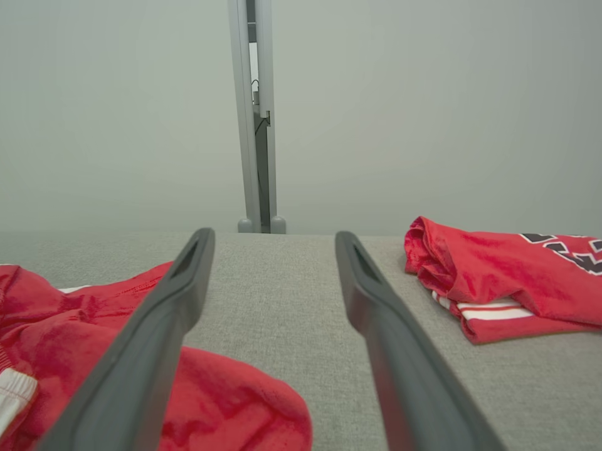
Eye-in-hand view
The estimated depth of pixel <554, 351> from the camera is 9.6 in.
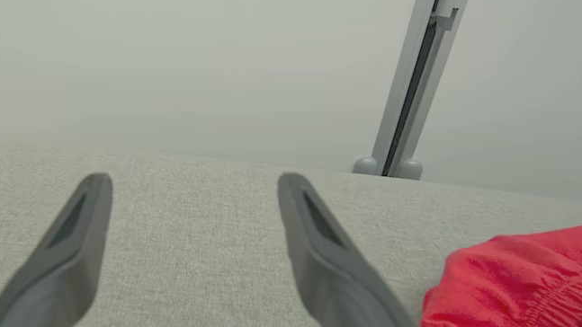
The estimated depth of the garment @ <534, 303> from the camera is 10.2 in.
